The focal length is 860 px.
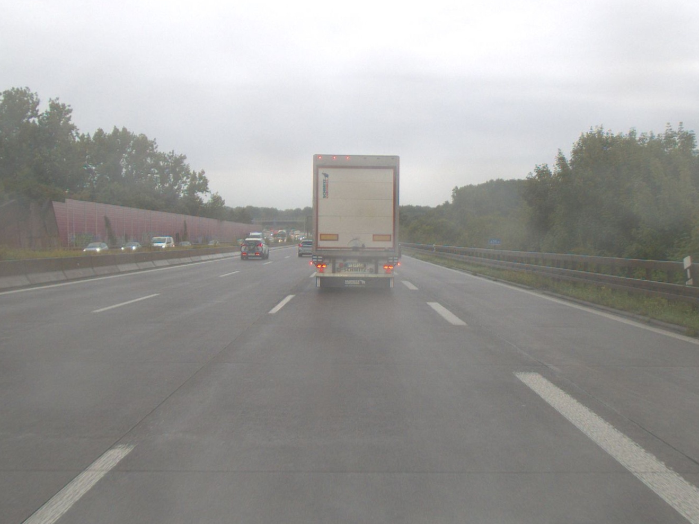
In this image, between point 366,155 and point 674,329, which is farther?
point 366,155

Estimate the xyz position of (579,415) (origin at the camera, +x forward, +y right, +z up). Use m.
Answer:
(7.59, 2.04, -1.30)

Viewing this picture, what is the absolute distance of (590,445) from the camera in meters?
6.56

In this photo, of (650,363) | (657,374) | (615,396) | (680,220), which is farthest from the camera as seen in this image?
(680,220)

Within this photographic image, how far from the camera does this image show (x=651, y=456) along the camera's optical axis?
6083 millimetres

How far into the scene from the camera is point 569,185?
43.0 metres

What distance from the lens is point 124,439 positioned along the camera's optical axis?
6.54 metres

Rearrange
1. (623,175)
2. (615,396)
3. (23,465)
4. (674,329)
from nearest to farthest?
(23,465)
(615,396)
(674,329)
(623,175)

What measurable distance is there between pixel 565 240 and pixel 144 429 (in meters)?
35.4

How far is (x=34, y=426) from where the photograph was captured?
704cm

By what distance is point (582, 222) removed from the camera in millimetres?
40360

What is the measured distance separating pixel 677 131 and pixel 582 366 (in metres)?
31.1

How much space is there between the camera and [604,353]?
11956 millimetres

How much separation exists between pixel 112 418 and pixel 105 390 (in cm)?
141

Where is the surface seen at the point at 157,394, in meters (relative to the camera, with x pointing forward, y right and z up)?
(8.53, -1.90, -1.25)

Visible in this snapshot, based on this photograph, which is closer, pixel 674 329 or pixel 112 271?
pixel 674 329

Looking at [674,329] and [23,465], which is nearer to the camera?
[23,465]

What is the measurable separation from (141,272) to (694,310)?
89.2 feet

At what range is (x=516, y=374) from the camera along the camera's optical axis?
1007 cm

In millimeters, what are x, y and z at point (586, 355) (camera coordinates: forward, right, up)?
(11672, 3248, -1222)

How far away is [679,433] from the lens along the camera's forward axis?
691 cm

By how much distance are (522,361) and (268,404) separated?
426cm

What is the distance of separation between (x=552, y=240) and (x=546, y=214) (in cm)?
889
